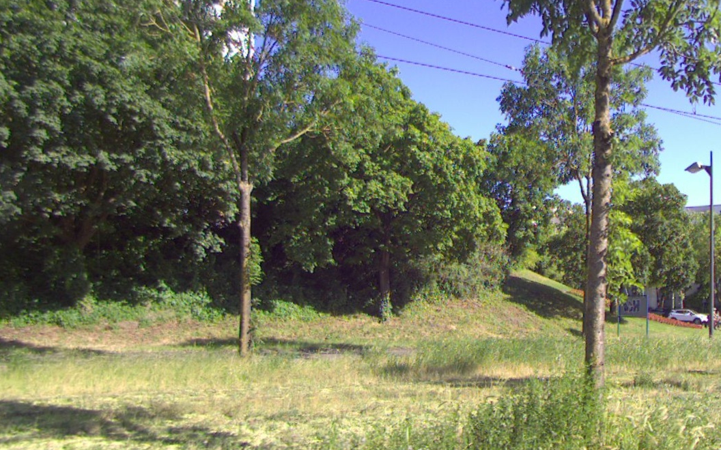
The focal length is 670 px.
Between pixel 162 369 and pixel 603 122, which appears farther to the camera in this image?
pixel 162 369

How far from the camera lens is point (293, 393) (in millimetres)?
8867

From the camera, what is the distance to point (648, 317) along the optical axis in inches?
1593

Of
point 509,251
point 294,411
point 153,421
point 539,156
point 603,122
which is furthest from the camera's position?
point 509,251

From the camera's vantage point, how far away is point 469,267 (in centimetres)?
3575

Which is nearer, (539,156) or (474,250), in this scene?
(539,156)

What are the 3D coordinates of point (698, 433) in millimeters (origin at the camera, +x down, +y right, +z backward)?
(1509, 2565, -4751)

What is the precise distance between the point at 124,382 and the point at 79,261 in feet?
53.7

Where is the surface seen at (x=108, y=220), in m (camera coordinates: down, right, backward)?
(-0.09, -10.77, -30.36)

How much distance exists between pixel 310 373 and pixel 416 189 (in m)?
18.0

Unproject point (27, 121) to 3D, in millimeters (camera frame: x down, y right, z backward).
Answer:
(-2736, -9361, -20553)

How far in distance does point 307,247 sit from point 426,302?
8199 mm

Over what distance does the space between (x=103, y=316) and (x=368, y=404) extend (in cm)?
1985

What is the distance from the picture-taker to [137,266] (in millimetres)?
28987

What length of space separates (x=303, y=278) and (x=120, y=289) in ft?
26.3

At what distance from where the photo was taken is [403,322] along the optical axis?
29.8 meters

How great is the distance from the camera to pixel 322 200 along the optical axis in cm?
3126

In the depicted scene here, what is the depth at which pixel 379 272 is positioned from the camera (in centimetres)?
3051

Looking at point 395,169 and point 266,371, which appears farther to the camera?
point 395,169

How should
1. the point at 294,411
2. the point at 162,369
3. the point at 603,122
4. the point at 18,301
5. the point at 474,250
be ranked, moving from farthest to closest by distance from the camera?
the point at 474,250 > the point at 18,301 > the point at 162,369 > the point at 294,411 > the point at 603,122

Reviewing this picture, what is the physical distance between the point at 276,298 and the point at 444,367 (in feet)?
58.7

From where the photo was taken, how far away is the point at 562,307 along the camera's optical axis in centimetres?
3667

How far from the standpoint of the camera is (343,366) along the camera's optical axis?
12.6 meters
